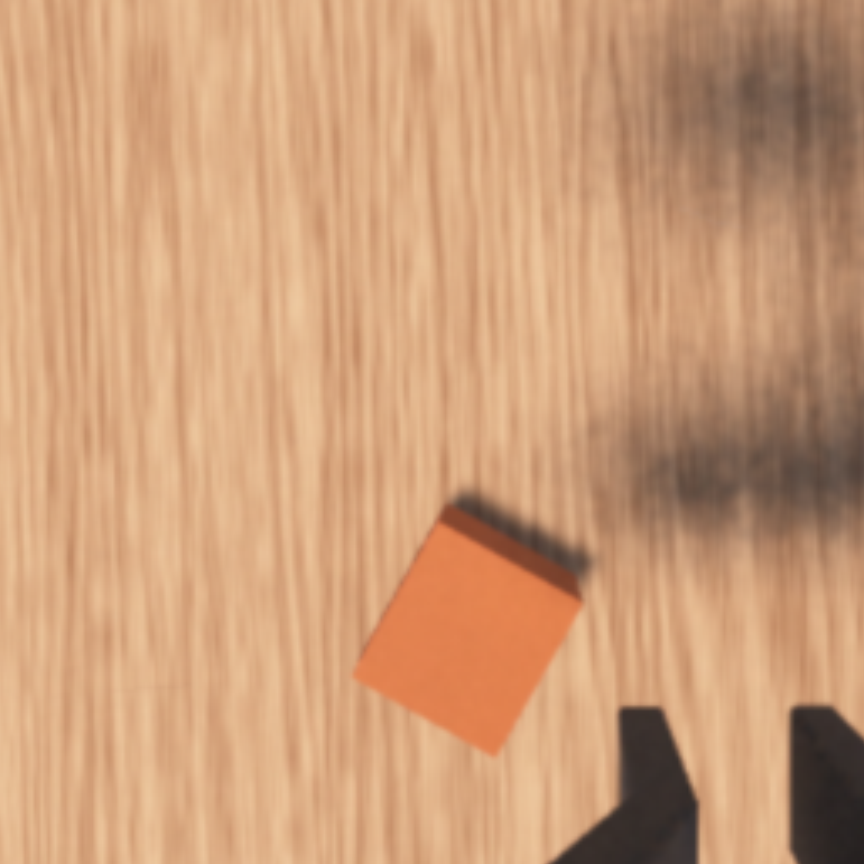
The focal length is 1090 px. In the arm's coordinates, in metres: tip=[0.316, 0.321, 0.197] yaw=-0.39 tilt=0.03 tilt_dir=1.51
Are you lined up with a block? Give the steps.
Block: at (468, 630)
Where the gripper would land: (632, 579)
Error right in the image ≈ -0.040 m
Error up in the image ≈ -0.005 m
Image right, in the arm's axes = (cos(yaw), sin(yaw)) = (cos(-0.39), sin(-0.39)) = (0.925, -0.380)
Image up, in the arm's axes = (-sin(yaw), cos(yaw)) = (0.380, 0.925)
Move = error right × image right + error up × image up = -0.040 × (0.925, -0.380) + (-0.005) × (0.380, 0.925) = (-0.039, 0.011) m
Target = tip + move = (0.316, 0.321) + (-0.039, 0.011) = (0.277, 0.332) m
Distance to move = √((-0.039)² + 0.011²) = 0.041 m
Lined up (within 0.02 m)? 0.041 ≥ 0.02, so no
